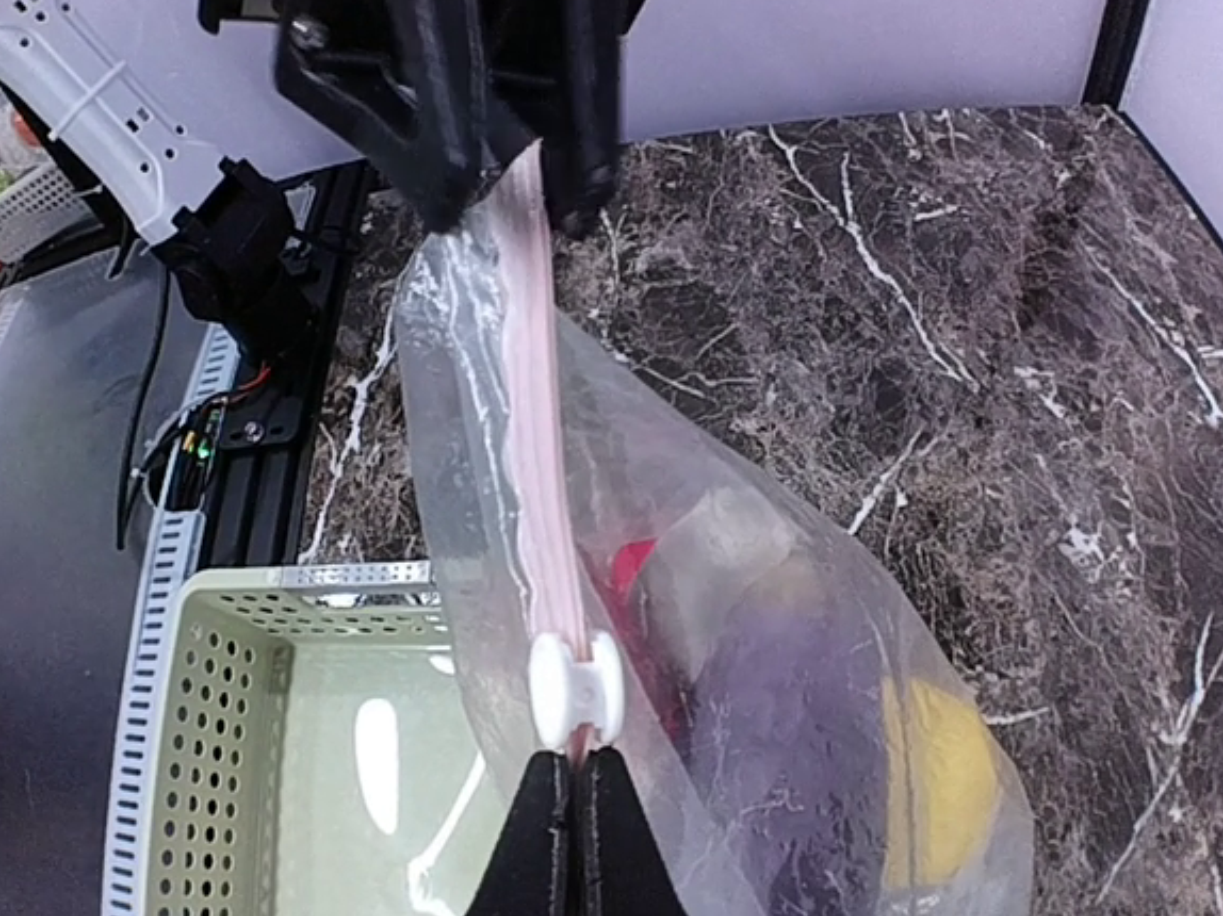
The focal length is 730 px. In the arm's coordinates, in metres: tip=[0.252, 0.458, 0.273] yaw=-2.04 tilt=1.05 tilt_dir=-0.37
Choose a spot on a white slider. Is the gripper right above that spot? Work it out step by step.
White slider: pixel (574, 695)
Spot straight below the gripper: (669, 826)
Error right in the image: about 0.001 m
Error up in the image: about 0.011 m
Image right, in the arm's axes = (cos(yaw), sin(yaw)) = (cos(-2.04), sin(-2.04)) = (-0.452, -0.892)
Image up, in the arm's axes = (-sin(yaw), cos(yaw)) = (0.892, -0.452)
Move = error right * image right + error up * image up = 0.001 * (-0.452, -0.892) + 0.011 * (0.892, -0.452) = (0.009, -0.006) m
New position = tip + move = (0.252, 0.458) + (0.009, -0.006) = (0.261, 0.452) m
Distance to move = sqrt(0.009^2 + (-0.006)^2) = 0.011 m
Lined up (within 0.02 m)? 0.011 < 0.02, so yes
